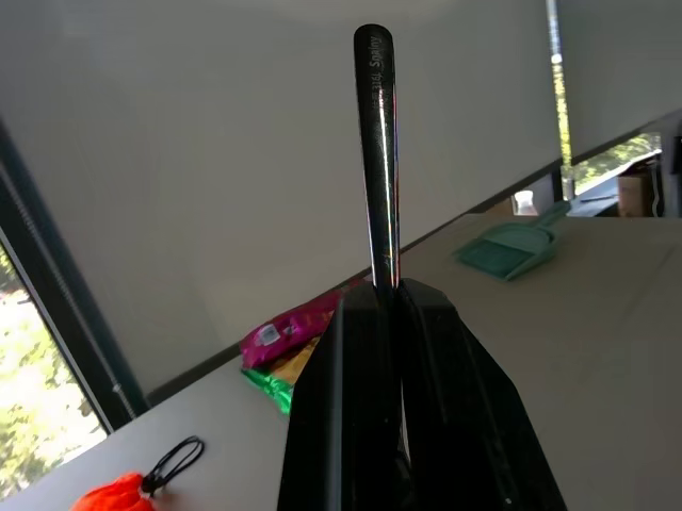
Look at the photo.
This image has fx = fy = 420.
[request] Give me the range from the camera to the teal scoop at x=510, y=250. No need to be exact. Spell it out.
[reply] six hundred sixty-seven millimetres
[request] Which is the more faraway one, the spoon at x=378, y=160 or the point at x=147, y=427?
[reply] the point at x=147, y=427
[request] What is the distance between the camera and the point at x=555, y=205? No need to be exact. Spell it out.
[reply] seven hundred seven millimetres
